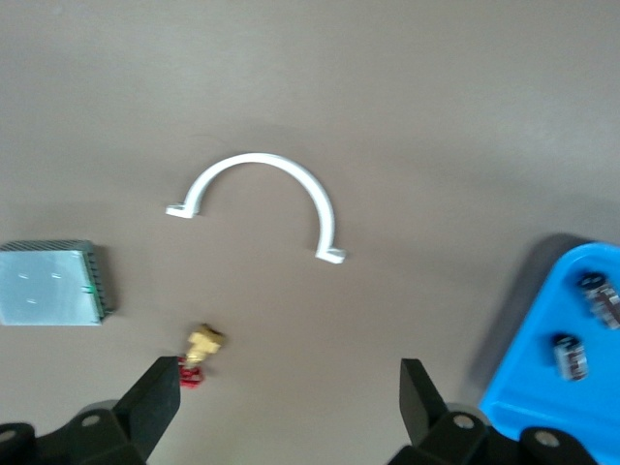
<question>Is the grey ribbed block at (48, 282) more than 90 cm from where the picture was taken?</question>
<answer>No.</answer>
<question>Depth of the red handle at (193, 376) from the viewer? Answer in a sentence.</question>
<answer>The distance from the camera to the red handle at (193, 376) is 48.3 cm.</answer>
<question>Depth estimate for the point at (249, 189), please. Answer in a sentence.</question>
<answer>The point at (249, 189) appears at a camera distance of 42.1 cm.</answer>
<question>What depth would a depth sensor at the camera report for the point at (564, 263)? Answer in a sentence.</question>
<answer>The point at (564, 263) has a depth from the camera of 38.5 cm.</answer>
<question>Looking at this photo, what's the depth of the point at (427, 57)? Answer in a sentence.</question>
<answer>The depth of the point at (427, 57) is 36.3 cm.</answer>
